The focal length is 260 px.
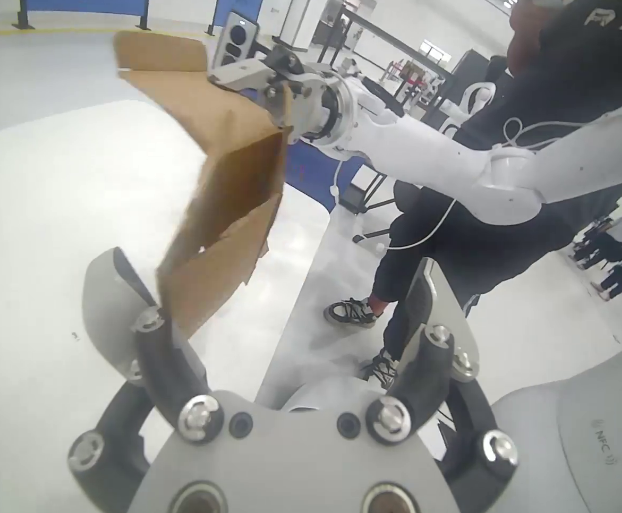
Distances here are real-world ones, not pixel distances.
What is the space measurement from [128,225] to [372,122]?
0.390m

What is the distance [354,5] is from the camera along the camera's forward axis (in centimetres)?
515.1

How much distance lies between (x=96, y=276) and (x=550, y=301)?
389.2cm

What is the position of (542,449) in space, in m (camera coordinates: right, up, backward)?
(0.227, -0.190, -0.238)

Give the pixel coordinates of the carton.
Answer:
(228, 175)

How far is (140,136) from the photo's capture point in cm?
51.8

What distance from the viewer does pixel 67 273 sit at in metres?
0.291

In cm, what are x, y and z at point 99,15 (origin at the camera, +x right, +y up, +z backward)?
(-221.2, 252.5, -222.5)

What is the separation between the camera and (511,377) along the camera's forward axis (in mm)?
1761

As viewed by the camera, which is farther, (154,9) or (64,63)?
(154,9)

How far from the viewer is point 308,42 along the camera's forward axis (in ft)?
17.843

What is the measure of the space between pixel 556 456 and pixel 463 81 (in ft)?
11.765

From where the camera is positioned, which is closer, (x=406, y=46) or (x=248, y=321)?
(x=248, y=321)

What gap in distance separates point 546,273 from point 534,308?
1163mm

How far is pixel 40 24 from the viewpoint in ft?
6.074

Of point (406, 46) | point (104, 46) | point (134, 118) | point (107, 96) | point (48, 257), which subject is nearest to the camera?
point (48, 257)

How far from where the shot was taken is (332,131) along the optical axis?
0.310 meters

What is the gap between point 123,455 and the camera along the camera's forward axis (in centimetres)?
6.0
